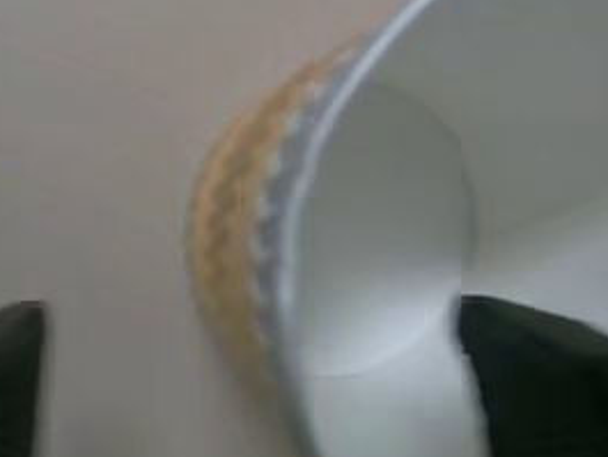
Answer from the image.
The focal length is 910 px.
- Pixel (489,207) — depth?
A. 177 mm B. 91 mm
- A
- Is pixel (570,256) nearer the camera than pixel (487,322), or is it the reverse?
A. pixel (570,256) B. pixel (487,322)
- B
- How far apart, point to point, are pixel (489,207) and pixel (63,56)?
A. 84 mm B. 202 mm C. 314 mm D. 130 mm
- A
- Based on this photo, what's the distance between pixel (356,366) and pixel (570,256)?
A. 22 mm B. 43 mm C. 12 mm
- B
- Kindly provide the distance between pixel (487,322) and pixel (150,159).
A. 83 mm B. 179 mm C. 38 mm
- A
